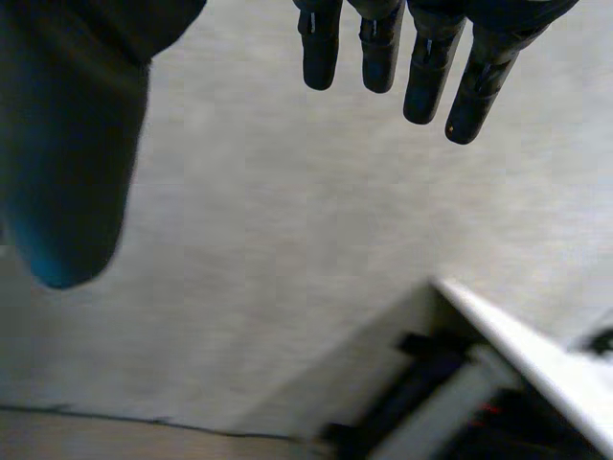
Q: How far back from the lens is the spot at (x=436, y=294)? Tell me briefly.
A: 115.0 cm, roughly.
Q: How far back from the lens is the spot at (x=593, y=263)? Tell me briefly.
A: 135.7 cm, roughly.
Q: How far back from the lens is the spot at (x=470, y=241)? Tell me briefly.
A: 108.2 cm, roughly.
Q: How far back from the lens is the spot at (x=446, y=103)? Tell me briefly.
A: 83.0 cm, roughly.
